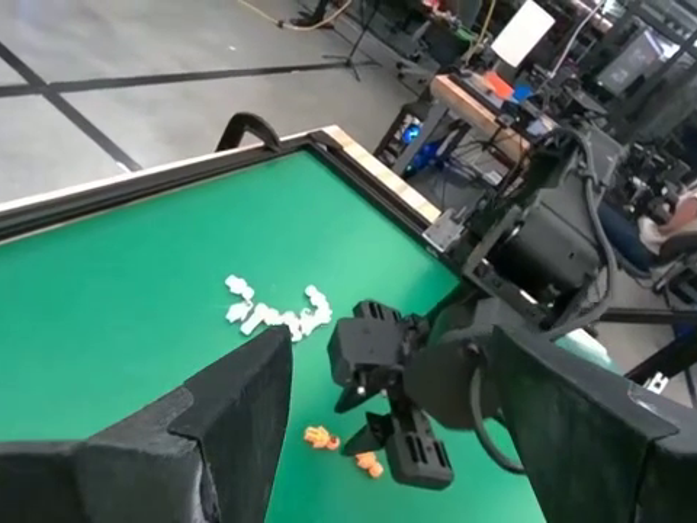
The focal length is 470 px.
nearer of pixel (96, 448) and pixel (398, 143):
Pixel (96, 448).
nearer of pixel (211, 403) and pixel (164, 159):
Pixel (211, 403).
nearer of pixel (310, 60) and pixel (10, 135):
Pixel (10, 135).
pixel (501, 102) camera distance:
2.0 meters.
pixel (310, 60) / pixel (398, 143) distance:
1.6 meters.
